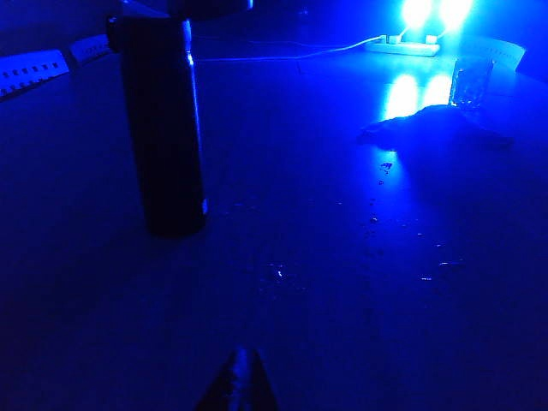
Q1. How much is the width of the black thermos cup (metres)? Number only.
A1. 0.061

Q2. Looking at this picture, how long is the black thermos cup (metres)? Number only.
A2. 0.205

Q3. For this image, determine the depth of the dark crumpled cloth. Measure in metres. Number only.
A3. 0.704

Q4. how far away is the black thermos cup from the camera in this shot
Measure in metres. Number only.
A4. 0.350

